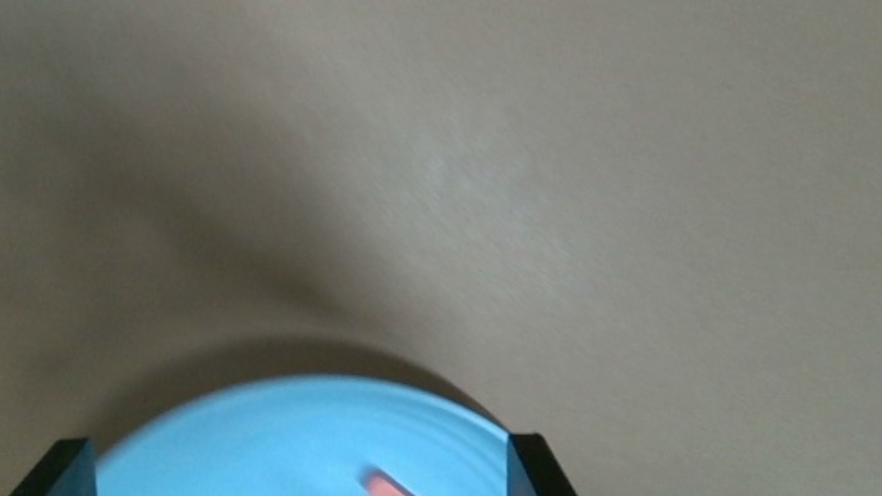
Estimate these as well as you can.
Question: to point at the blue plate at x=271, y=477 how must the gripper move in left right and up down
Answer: Left 1.4 cm, down 4.3 cm

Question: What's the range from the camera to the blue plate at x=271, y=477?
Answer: About 23.2 cm

